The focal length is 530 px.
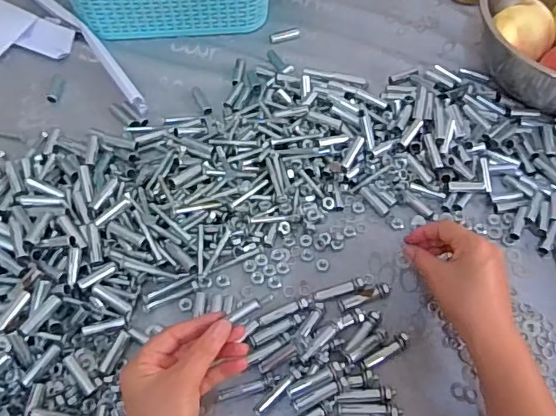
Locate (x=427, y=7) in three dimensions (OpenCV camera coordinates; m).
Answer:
(0.207, -0.277, 0.744)

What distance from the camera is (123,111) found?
0.634 meters

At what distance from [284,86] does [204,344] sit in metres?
0.345

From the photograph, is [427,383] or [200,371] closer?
[200,371]

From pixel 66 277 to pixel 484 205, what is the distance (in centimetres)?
43.4

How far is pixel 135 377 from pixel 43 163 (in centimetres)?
29.9

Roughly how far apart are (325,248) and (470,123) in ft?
0.753

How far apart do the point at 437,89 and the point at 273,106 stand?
0.674ft

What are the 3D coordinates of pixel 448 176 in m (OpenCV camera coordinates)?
(0.181, -0.033, 0.554)

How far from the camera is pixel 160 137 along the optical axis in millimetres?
608

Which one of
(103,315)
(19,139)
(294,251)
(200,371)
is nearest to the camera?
(200,371)

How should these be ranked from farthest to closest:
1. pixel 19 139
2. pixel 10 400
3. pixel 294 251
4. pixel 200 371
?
1. pixel 19 139
2. pixel 294 251
3. pixel 10 400
4. pixel 200 371

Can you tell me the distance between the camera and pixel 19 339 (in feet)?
1.493

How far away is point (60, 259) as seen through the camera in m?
0.508

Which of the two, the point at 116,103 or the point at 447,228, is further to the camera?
the point at 116,103

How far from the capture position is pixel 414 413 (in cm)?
44.7

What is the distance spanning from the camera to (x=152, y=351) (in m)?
0.401

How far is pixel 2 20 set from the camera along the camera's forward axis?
705 mm

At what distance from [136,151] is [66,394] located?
267 millimetres

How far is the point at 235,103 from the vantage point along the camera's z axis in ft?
2.112

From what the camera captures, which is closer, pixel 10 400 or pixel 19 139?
pixel 10 400

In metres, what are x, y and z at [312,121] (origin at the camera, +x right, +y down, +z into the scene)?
(0.039, -0.095, 0.594)

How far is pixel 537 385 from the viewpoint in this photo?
395 millimetres
